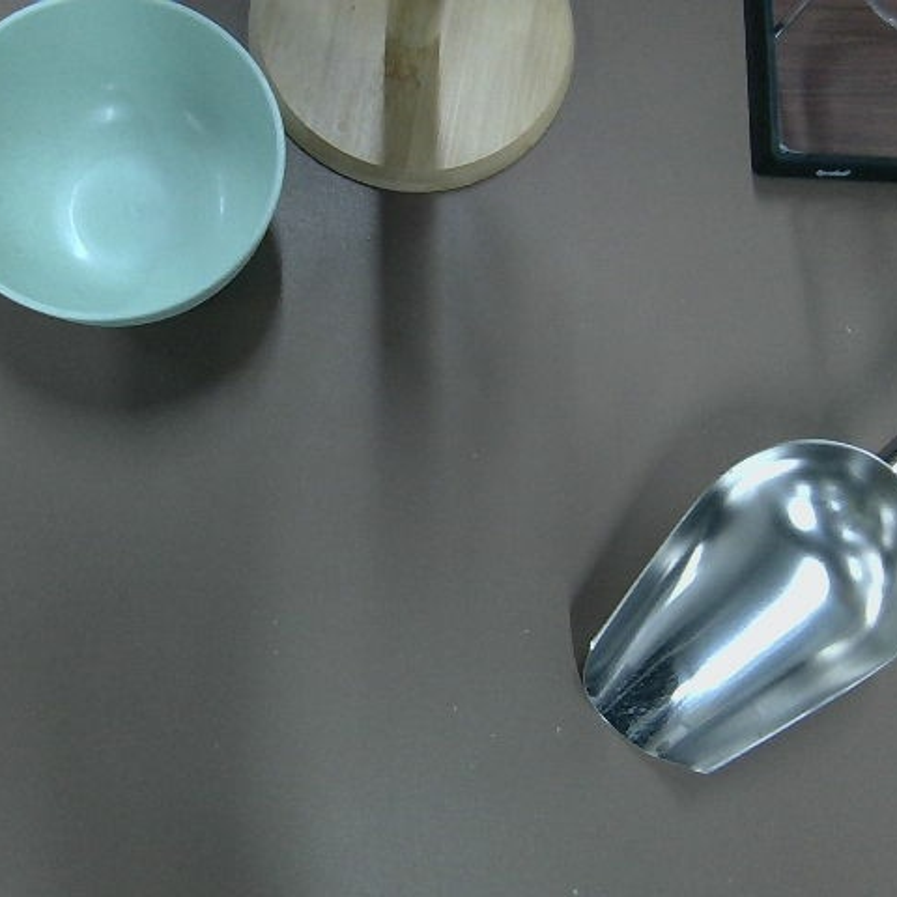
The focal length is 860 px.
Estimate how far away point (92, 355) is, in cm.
37.1
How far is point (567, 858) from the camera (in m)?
0.353
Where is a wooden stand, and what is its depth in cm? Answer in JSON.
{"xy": [410, 94], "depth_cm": 38.8}
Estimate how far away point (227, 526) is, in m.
0.364
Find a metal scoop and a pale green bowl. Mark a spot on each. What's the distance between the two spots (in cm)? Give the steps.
Metal scoop: pixel (791, 583), depth ≈ 35.5 cm
Pale green bowl: pixel (105, 150), depth ≈ 37.3 cm
Gap in the image plane ≈ 34.1 cm
Depth gap = 37.3 − 35.5 = 1.8 cm
Distance = √(gap in the image plane² + depth gap²) = √(34.1² + 1.8²) = 34.1 cm
